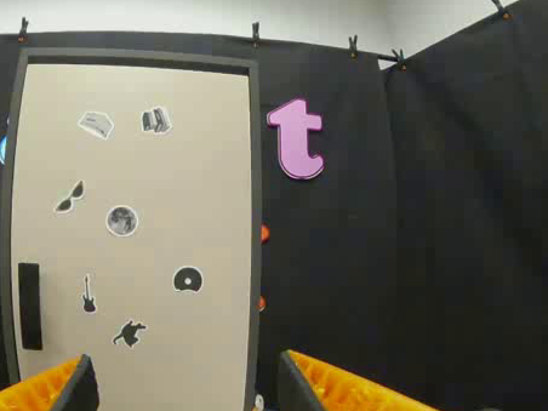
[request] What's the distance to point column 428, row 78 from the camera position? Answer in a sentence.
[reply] In this image, the depth of point column 428, row 78 is roughly 123.2 cm.
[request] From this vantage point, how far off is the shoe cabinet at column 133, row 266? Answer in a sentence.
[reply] The range from the camera to the shoe cabinet at column 133, row 266 is 50.8 cm.
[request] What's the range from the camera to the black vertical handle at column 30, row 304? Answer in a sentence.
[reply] In camera coordinates, the black vertical handle at column 30, row 304 has a depth of 42.2 cm.
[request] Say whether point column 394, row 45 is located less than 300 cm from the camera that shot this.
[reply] yes
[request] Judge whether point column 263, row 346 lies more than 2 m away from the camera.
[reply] no
